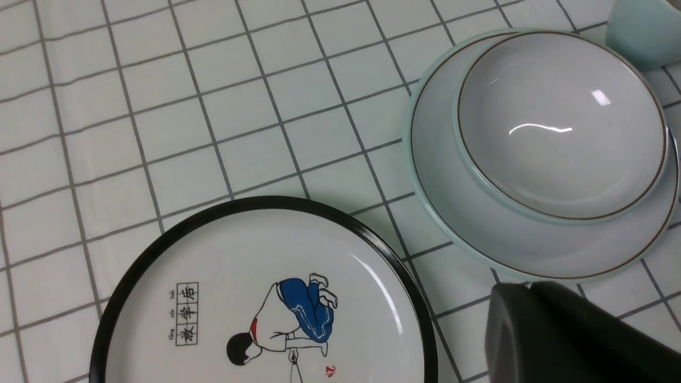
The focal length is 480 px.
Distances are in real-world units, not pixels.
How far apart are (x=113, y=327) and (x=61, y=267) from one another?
2.40 inches

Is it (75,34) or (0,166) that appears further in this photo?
(75,34)

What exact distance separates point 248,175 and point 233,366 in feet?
0.39

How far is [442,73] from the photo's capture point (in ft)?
1.08

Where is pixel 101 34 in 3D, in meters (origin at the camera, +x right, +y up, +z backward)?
(-0.175, 0.119, -0.351)

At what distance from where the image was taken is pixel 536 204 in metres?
0.30

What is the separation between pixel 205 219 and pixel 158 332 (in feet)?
0.23

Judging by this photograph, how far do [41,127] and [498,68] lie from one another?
0.31 m

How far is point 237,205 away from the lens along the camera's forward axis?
29.1cm

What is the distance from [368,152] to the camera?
0.33 meters

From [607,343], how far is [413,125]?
239 mm

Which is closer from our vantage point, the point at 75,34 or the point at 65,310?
the point at 65,310

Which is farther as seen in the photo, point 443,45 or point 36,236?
point 443,45

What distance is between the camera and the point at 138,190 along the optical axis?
0.31 meters

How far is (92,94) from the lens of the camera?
33.5 cm

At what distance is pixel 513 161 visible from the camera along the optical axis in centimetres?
31.2

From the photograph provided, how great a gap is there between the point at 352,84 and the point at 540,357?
28.3cm

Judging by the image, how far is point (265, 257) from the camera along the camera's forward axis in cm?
29.5

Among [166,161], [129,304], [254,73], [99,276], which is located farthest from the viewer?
[254,73]

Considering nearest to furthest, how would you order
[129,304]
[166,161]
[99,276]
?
[129,304] < [99,276] < [166,161]

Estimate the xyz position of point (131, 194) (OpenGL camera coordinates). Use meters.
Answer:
(-0.137, 0.002, -0.313)

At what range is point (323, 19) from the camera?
363 mm

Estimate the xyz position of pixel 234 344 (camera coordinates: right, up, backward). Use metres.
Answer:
(-0.062, -0.086, -0.280)
